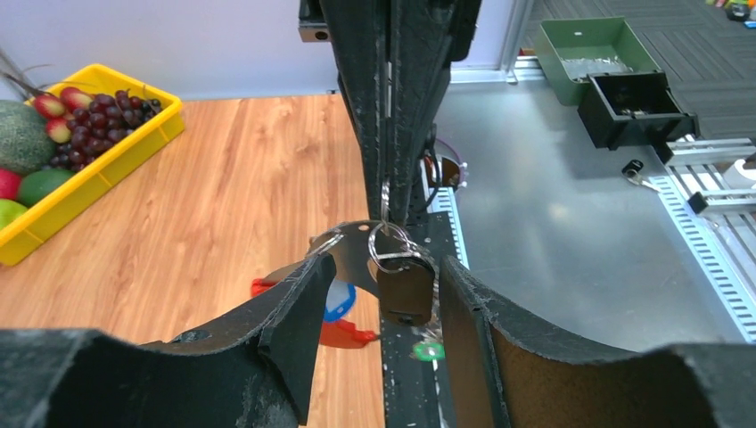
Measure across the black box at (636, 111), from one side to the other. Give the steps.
Physical size ≈ 13.3 cm
Edges: (632, 73), (641, 144)
Apparent size = √((641 − 632)² + (144 − 73)²) = 72 px
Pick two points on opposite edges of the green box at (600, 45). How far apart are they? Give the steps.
Physical size ≈ 21.2 cm
Edges: (543, 69), (633, 32)
Apparent size = √((633 − 543)² + (69 − 32)²) = 97 px
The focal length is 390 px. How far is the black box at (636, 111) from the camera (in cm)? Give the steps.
Distance = focal length × physical size / apparent size = 390 × 13.3 / 72 = 72.0 cm
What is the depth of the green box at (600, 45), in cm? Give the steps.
Distance = focal length × physical size / apparent size = 390 × 21.2 / 97 = 85.2 cm
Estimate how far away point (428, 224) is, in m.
0.60
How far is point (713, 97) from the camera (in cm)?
208.7
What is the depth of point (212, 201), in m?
0.63
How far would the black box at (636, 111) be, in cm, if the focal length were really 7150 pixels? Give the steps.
Distance = focal length × physical size / apparent size = 7150 × 13.3 / 72 = 1320.8 cm
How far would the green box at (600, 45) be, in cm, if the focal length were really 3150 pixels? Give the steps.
Distance = focal length × physical size / apparent size = 3150 × 21.2 / 97 = 688.5 cm
